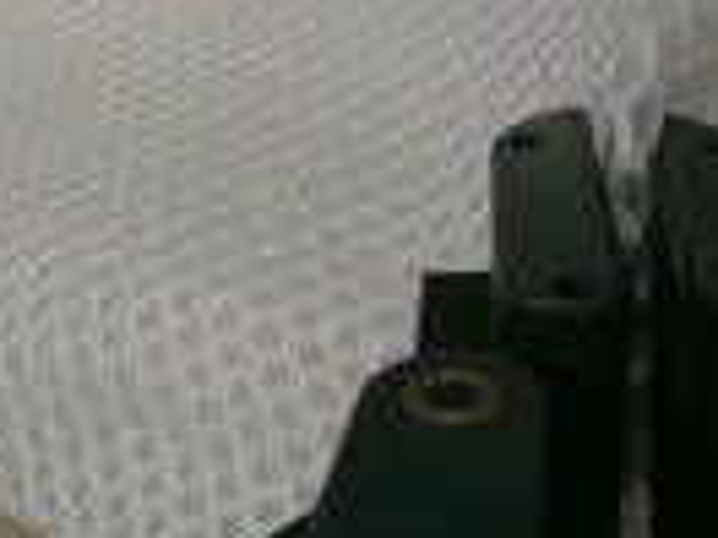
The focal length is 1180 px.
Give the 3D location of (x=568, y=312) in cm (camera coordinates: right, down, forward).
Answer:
(1.4, 0.3, 7.9)

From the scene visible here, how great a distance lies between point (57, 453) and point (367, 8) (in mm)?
76

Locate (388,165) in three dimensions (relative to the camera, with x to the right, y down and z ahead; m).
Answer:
(0.004, -0.014, 0.159)

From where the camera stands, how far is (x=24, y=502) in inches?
5.69

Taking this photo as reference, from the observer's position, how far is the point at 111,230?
0.527 ft

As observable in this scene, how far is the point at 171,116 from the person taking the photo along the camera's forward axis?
17.4 centimetres

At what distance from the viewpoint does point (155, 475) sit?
0.14 meters

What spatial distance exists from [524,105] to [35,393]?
70 millimetres

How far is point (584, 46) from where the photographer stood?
0.500 ft

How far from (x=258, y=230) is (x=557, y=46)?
4.7 centimetres

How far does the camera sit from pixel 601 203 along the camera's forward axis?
0.301 feet

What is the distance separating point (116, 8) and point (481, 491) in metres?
0.14

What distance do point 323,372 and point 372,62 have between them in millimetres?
55

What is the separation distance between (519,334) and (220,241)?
0.260 feet

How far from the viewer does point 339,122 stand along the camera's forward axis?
16.6cm

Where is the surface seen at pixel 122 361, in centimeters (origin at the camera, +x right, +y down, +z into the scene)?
(-2.7, 1.0, 14.4)

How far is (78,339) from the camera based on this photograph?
14.8 centimetres

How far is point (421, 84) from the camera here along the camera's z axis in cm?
16.5
